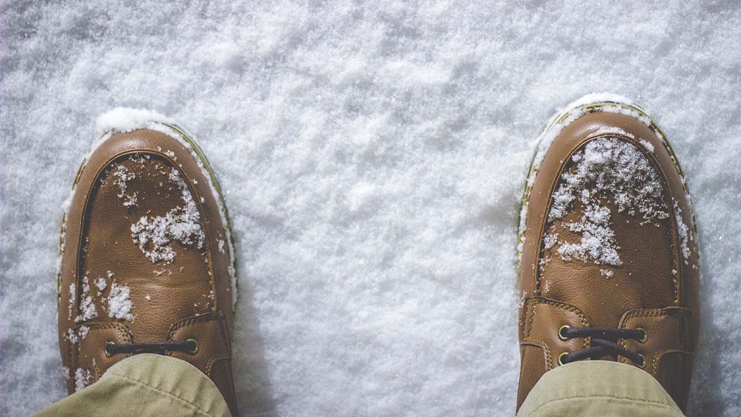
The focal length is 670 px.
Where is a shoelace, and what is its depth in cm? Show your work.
Position in the image: (152, 347)
Opposite edges: (105, 349), (197, 346)
Apparent span = sqrt((197 - 105)**2 + (349 - 346)**2) = 92 px
True span ~ 5.4 cm
Distance = focal length * true span / apparent span = 670 * 5.4 / 92 = 39.3 cm
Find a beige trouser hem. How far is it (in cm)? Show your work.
Position in the image: (597, 391)
Opposite edges: (530, 391), (670, 396)
Apparent span = sqrt((670 - 530)**2 + (396 - 391)**2) = 140 px
True span ~ 7.3 cm
Distance = focal length * true span / apparent span = 670 * 7.3 / 140 = 34.9 cm
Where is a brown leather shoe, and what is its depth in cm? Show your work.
Position in the image: (608, 249)
Opposite edges: (599, 96), (612, 358)
Apparent span = sqrt((612 - 599)**2 + (358 - 96)**2) = 262 px
True span ~ 15.8 cm
Distance = focal length * true span / apparent span = 670 * 15.8 / 262 = 40.4 cm
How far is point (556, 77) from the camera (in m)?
0.42
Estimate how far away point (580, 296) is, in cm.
40.2
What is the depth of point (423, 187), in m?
0.43
